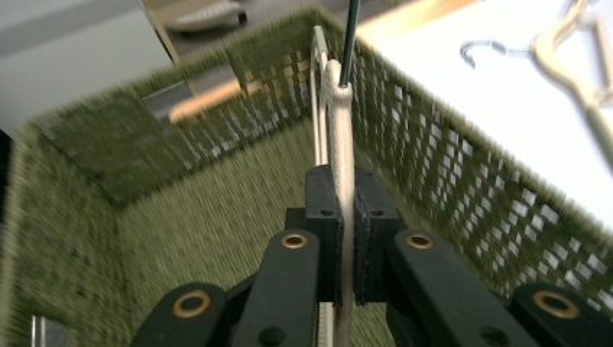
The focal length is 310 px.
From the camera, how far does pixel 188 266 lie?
274 mm

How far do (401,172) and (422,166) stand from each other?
37 mm

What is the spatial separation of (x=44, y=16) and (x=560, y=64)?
136.8 cm

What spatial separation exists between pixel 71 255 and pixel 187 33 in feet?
6.196

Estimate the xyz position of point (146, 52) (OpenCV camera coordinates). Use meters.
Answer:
(-0.636, -0.479, 1.237)

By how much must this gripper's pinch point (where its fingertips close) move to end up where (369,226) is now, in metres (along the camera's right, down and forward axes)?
(0.006, 0.006, -0.034)

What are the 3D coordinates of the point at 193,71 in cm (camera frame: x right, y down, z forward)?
(-9.8, -8.7, 26.8)

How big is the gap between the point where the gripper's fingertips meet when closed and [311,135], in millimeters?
236

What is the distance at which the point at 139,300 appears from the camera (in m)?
0.263

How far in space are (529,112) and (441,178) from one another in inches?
7.63

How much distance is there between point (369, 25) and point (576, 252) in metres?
0.456

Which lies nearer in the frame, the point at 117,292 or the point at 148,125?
the point at 117,292

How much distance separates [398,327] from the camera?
0.240 ft

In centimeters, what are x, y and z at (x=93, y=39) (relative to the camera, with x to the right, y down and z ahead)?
(-76.5, -47.9, 111.3)

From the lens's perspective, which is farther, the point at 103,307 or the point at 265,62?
the point at 265,62

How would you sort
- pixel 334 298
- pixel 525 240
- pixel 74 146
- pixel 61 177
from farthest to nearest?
pixel 74 146 → pixel 61 177 → pixel 525 240 → pixel 334 298

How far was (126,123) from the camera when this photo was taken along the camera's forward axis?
272 millimetres

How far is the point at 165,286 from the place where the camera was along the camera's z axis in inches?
10.51

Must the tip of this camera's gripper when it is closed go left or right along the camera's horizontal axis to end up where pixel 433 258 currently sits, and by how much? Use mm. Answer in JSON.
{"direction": "right", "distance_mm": 17}

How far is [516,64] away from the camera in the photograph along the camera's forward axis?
37.6 centimetres

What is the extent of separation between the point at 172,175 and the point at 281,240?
290 millimetres

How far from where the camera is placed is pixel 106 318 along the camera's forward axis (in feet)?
0.709

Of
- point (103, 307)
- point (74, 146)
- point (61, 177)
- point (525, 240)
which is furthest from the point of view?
point (74, 146)

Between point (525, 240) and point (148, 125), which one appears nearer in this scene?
point (525, 240)

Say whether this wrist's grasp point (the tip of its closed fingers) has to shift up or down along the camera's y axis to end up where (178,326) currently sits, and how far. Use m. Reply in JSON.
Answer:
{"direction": "down", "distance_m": 0.018}

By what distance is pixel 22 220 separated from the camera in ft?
0.601

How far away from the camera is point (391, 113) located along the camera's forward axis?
236 millimetres
